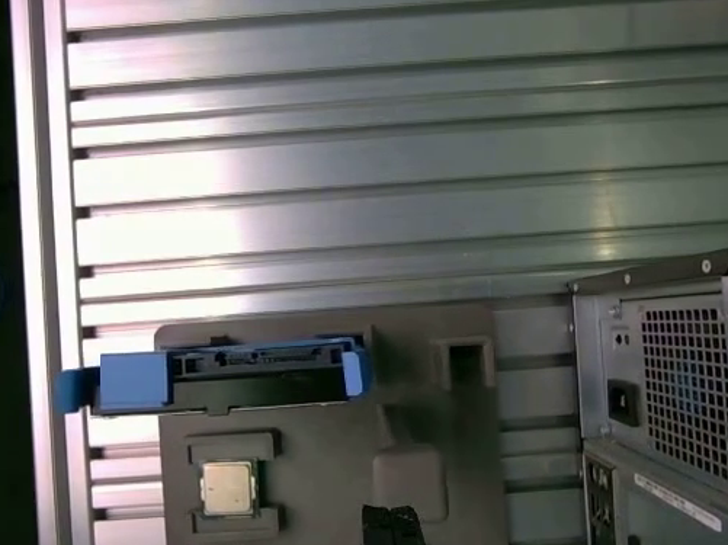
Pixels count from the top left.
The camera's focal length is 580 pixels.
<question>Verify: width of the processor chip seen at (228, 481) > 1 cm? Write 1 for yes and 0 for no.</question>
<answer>1</answer>
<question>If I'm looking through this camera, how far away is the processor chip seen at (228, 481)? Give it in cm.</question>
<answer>35.3 cm</answer>
